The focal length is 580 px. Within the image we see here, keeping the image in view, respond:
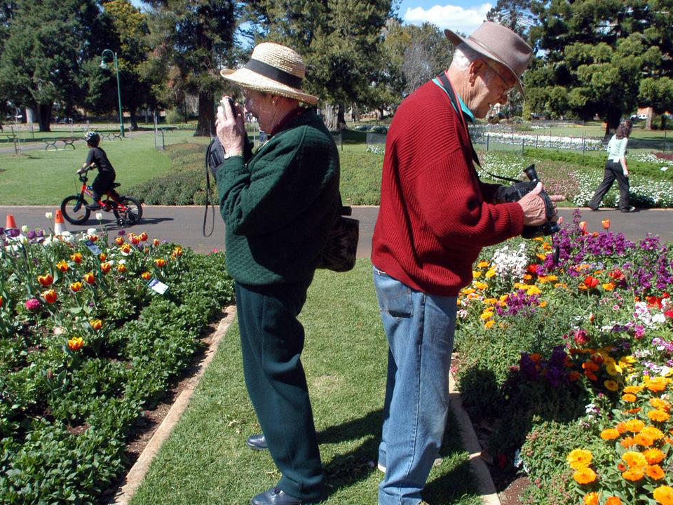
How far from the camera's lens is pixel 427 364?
7.40 ft

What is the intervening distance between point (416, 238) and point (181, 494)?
5.53ft

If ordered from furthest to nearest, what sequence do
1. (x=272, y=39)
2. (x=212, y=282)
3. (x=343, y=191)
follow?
(x=272, y=39), (x=343, y=191), (x=212, y=282)

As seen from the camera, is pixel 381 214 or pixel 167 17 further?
pixel 167 17

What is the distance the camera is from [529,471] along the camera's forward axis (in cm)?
264

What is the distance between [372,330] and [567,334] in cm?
177

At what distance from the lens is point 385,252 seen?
7.58 ft

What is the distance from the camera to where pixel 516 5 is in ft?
204

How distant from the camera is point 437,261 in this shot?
2166mm

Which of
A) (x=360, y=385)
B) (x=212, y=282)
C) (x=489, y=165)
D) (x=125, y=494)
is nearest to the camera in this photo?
(x=125, y=494)

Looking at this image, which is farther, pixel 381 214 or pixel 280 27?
pixel 280 27

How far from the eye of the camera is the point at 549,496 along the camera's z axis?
2.39 metres

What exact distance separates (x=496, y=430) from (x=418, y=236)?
4.77ft

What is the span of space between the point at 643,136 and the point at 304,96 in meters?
45.5

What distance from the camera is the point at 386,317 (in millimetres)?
2340

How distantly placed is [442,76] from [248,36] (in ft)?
112

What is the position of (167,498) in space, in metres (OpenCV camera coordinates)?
(-0.79, 1.14, 2.73)

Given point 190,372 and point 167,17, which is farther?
point 167,17

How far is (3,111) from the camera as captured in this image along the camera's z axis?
51.2 m

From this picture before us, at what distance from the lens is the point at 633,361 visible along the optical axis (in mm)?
2879

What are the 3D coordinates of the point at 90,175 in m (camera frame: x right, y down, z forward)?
(-7.28, -2.27, 17.51)

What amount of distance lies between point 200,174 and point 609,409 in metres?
12.6

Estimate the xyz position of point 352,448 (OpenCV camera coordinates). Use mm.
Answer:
(91, 1053, 3109)
